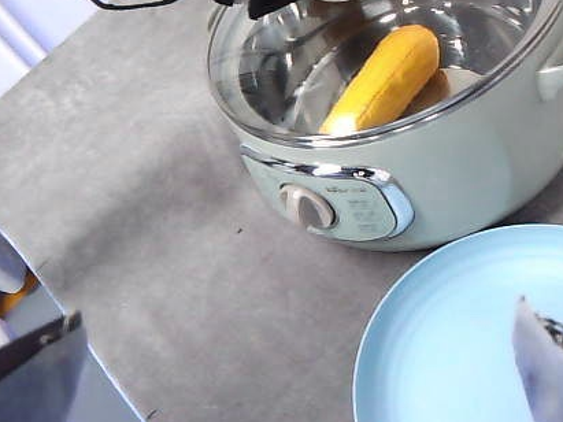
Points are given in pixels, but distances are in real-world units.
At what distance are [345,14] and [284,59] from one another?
6.3cm

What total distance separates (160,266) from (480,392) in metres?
0.28

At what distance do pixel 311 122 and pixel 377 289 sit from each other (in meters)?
0.14

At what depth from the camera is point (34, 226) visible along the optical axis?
2.078 ft

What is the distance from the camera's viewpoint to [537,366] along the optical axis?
0.10 m

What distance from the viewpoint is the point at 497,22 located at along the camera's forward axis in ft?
1.49

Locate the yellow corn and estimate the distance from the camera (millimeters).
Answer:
[384, 74], 430 millimeters

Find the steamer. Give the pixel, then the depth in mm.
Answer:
[473, 156], 345 mm

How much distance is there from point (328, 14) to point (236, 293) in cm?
22.9

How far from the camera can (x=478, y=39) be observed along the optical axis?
0.47 metres

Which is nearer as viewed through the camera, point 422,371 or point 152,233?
point 422,371

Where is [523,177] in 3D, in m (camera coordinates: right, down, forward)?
(0.148, -0.021, 0.373)

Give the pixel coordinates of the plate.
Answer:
(473, 350)

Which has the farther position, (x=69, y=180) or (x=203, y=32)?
(x=203, y=32)

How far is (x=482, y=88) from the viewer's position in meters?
0.32

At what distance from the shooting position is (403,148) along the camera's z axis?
0.33 metres

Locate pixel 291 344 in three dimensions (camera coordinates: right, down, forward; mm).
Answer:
(7, 94, 435)

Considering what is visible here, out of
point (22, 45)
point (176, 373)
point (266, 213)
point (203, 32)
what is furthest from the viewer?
point (22, 45)

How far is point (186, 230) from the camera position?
1.786 ft

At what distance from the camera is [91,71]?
2.519 feet
